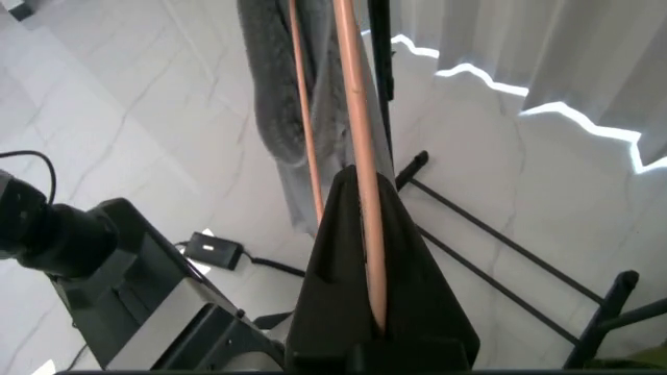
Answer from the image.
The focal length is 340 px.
Input: Say the depth of pixel (659, 342).
Output: Around 85 cm.
Input: Say the depth of pixel (627, 193).
Output: Around 107 cm.
Input: Say the depth of pixel (228, 127).
Output: Around 156 cm.
Input: Say the depth of pixel (147, 198).
Output: Around 142 cm.
Input: Say the depth of pixel (188, 169).
Output: Around 146 cm.
Input: Say the depth of pixel (40, 303).
Output: Around 123 cm.
